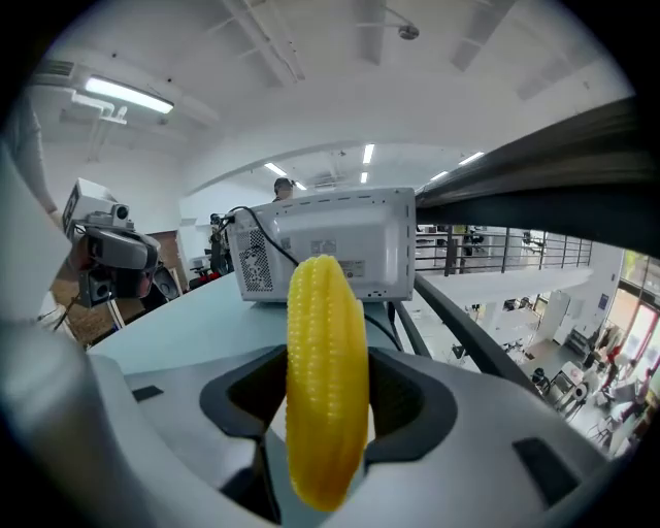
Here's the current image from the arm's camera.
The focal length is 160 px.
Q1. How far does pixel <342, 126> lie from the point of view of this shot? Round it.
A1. 66 inches

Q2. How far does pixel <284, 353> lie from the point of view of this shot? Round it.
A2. 4 inches

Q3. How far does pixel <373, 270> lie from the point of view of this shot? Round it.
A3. 11 inches

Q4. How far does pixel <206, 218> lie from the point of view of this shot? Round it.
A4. 113 inches

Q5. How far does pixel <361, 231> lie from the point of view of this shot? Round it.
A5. 11 inches

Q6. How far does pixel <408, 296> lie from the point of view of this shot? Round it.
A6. 12 inches

